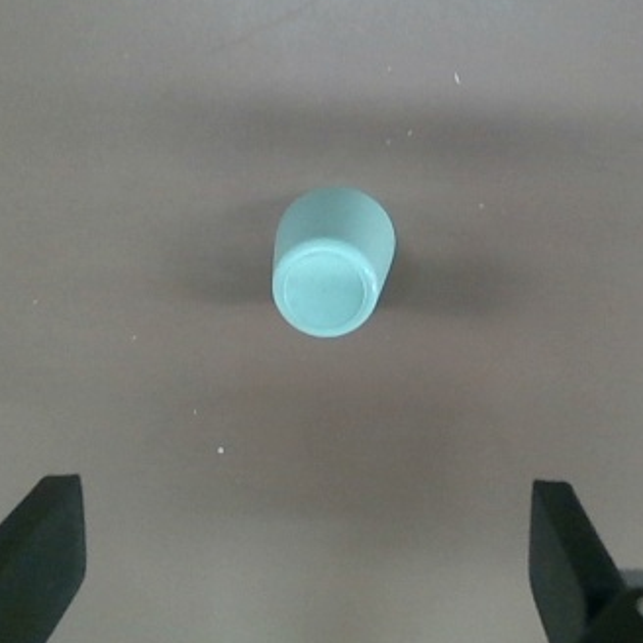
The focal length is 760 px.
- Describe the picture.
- A light blue, upside-down cup sits on a plain grey-brown surface, with dark gripper fingers at the lower left and right edges.
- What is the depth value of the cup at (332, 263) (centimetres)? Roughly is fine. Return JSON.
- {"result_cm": 40}
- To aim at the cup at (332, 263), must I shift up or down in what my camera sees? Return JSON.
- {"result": "up"}
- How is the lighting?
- The lighting is soft and a bit dim, with blurry shadows on the surface.
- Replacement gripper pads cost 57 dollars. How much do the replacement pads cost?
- They cost 57 dollars.
